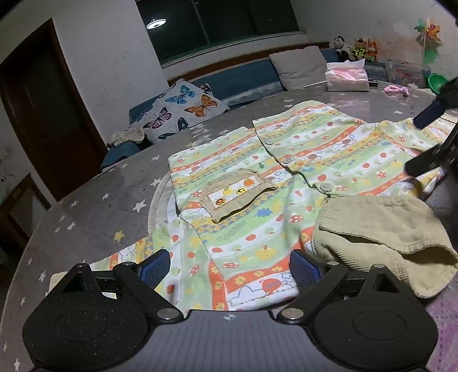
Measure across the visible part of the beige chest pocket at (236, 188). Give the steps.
Actual size ≈ 8.1 cm
Endpoints: (204, 208), (259, 176)
Size in the image = √((259 - 204)² + (208 - 176)²) = 64 px
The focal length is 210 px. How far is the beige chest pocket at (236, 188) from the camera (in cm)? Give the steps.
Depth = focal length × actual size / size in the image = 210 × 8.1 / 64 = 26.6 cm
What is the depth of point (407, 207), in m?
0.14
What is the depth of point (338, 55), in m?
1.72
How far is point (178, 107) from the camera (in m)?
1.39
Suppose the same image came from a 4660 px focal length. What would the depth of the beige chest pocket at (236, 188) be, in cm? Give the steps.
Depth = focal length × actual size / size in the image = 4660 × 8.1 / 64 = 589.8 cm
